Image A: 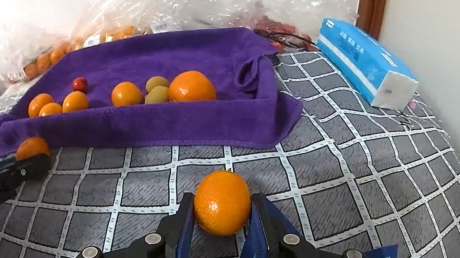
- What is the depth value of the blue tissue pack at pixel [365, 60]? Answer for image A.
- 19.6 cm
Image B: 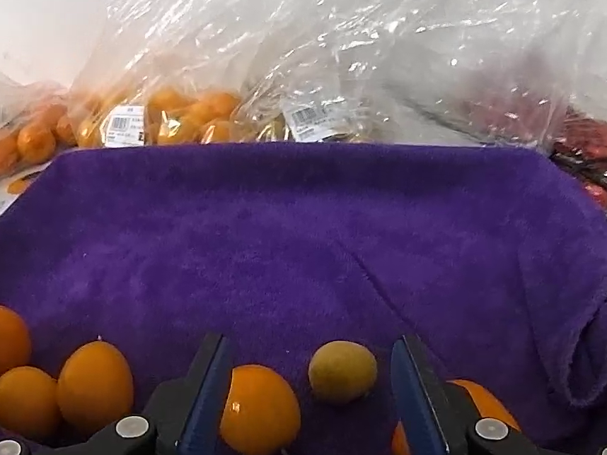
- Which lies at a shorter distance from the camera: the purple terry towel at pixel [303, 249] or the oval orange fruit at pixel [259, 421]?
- the oval orange fruit
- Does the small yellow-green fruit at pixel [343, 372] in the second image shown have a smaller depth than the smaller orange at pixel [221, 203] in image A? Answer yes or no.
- no
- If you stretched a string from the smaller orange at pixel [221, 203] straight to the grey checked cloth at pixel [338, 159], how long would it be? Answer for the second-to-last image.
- 10.2 cm
